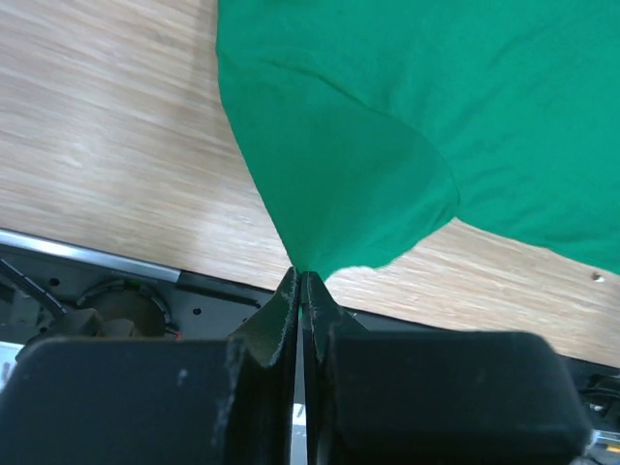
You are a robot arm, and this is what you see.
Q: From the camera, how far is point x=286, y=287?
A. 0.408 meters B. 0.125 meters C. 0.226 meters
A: B.
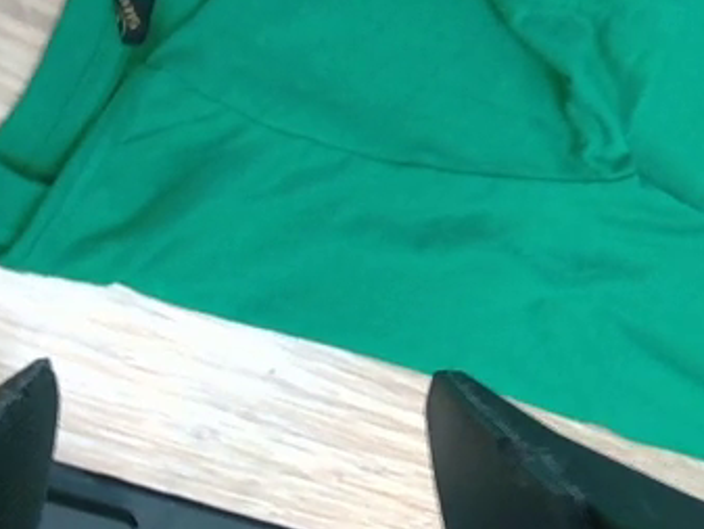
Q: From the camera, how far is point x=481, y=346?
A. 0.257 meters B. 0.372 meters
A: B.
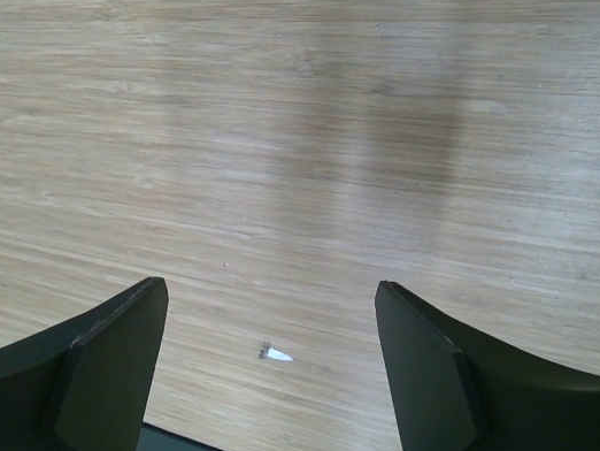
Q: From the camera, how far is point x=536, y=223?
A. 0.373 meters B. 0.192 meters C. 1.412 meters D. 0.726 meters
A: B.
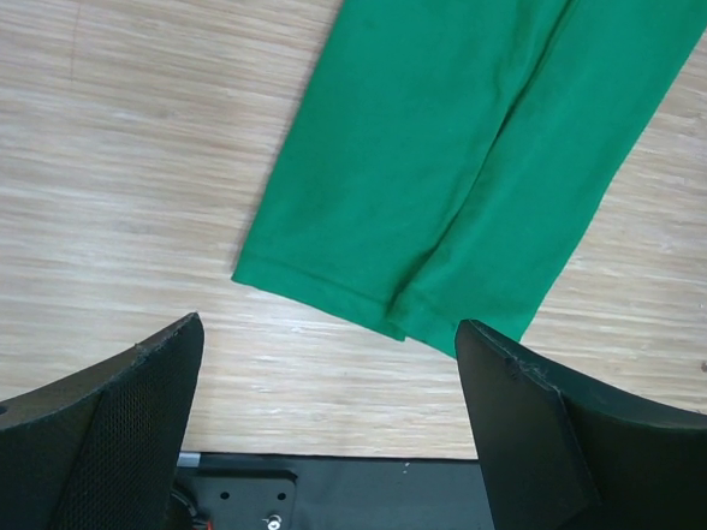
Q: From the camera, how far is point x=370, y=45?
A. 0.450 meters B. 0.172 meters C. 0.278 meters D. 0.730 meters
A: C.
